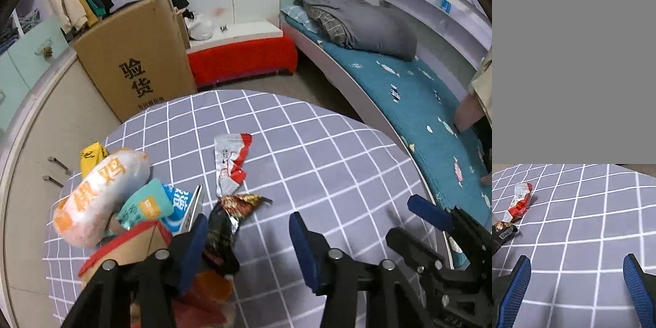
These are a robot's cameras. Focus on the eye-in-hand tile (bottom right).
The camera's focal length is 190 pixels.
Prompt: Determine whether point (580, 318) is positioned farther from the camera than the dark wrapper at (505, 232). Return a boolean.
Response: False

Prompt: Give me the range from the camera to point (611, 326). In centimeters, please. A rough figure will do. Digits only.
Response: 14

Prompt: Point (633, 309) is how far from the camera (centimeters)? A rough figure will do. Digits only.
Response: 14

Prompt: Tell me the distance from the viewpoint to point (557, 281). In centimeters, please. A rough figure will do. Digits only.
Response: 18

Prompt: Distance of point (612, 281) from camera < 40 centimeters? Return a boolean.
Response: True

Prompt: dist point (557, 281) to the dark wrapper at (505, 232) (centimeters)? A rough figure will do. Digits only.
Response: 10

